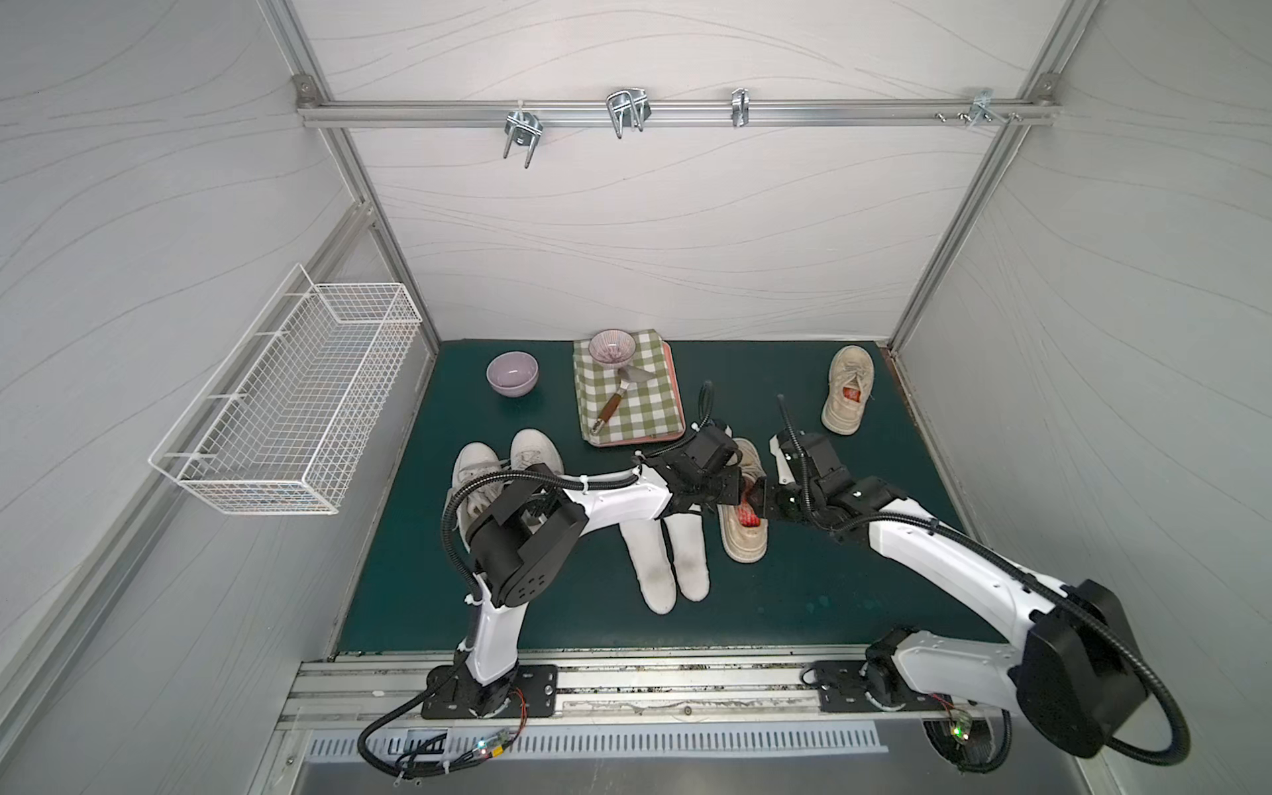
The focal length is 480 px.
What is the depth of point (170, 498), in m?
0.541
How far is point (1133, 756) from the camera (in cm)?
41.6
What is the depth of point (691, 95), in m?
0.823
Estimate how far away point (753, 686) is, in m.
0.769
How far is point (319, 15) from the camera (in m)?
0.740
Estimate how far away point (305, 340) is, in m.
0.753
